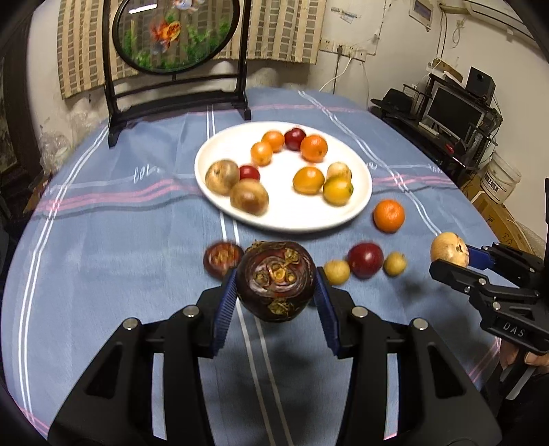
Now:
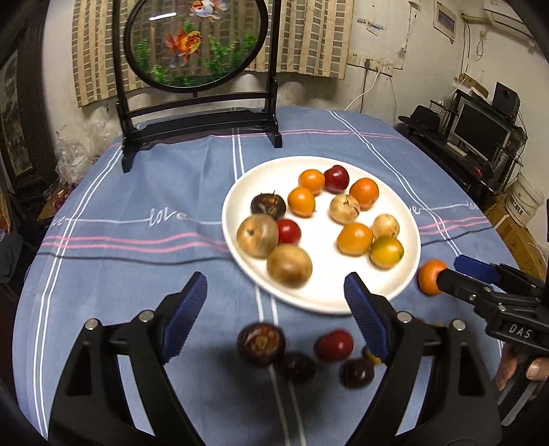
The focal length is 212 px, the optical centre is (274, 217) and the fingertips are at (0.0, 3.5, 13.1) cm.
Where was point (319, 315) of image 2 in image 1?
[274, 233]
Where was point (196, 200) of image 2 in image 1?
[174, 159]
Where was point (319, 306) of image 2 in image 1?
[274, 225]
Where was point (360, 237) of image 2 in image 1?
[312, 176]
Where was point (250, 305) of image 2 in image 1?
[216, 228]
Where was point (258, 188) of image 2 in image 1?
[227, 146]
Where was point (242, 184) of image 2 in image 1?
[212, 143]
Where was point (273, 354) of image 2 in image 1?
[234, 266]
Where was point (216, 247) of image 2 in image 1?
[189, 191]
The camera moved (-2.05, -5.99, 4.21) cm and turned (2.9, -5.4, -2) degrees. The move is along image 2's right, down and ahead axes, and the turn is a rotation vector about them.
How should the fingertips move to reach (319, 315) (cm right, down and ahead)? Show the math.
Same point in image 1: (274, 233)
Lens distortion: too large to triangulate
Depth ≈ 18.7 cm
Right of the camera ≈ 4.4 cm
Down from the camera ≈ 9.6 cm
Offset = (right, down, depth) - fingertips = (4.4, 9.6, 18.7) - (0.0, 3.5, 13.1) = (4.4, 6.1, 5.6) cm
Would the fingertips close on that exact spot? no
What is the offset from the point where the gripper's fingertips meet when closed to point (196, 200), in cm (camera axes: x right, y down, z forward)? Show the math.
Same point in image 1: (174, 159)
Lens distortion: too large to triangulate
Depth ≈ 29.7 cm
Right of the camera ≈ -11.5 cm
Down from the camera ≈ -2.6 cm
Offset = (right, down, depth) - fingertips = (-11.5, -2.6, 29.7) - (0.0, 3.5, 13.1) = (-11.5, -6.1, 16.6) cm
Would the fingertips close on that exact spot? no
